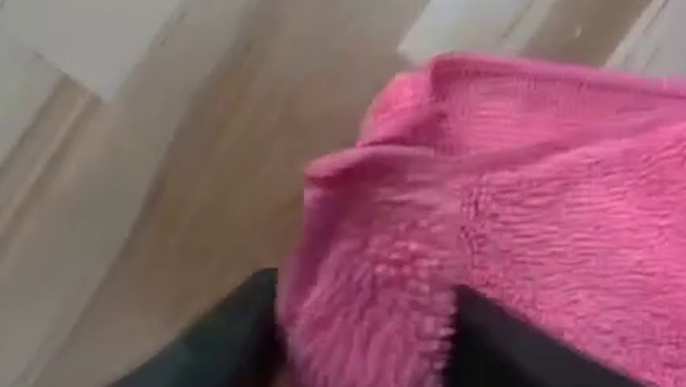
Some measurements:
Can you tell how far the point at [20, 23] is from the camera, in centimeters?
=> approx. 10.6cm
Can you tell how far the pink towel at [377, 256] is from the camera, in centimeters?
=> approx. 9.3cm
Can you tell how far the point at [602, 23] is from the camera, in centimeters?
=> approx. 13.3cm
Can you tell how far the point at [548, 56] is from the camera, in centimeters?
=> approx. 13.1cm
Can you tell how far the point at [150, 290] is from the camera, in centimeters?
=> approx. 11.9cm
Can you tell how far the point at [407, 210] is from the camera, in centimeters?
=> approx. 9.7cm
